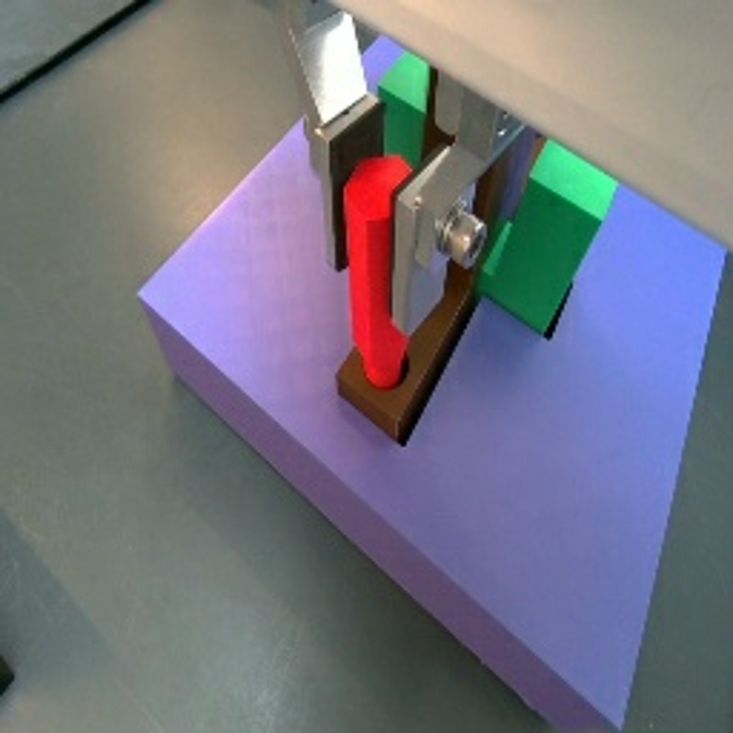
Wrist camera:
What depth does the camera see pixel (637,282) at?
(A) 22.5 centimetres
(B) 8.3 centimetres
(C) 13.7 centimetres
(A) 22.5 centimetres
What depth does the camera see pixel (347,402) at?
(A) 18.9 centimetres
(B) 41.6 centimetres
(A) 18.9 centimetres
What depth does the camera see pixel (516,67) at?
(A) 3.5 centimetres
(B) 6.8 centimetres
(B) 6.8 centimetres
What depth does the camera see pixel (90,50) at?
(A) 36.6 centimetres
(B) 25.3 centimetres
(A) 36.6 centimetres
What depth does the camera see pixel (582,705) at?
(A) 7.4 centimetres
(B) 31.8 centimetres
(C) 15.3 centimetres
(C) 15.3 centimetres
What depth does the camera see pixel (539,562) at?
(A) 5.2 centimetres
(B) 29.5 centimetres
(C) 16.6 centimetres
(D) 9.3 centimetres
(C) 16.6 centimetres
